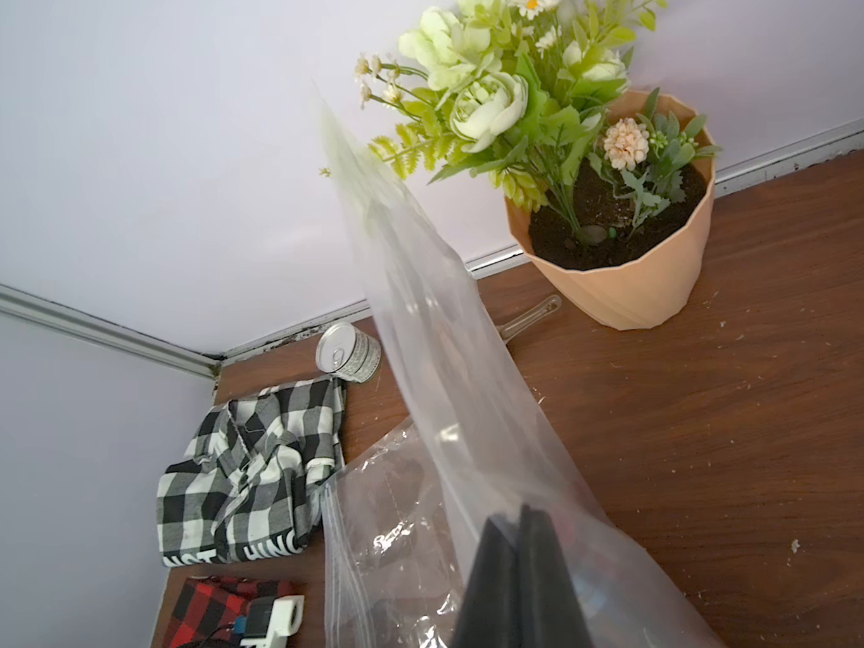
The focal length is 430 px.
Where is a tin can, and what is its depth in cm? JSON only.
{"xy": [350, 351], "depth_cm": 64.5}
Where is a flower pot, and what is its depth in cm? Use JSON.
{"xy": [629, 296], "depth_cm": 43.0}
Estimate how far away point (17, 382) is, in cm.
60.6
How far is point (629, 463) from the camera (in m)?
0.464
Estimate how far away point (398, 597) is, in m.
0.491
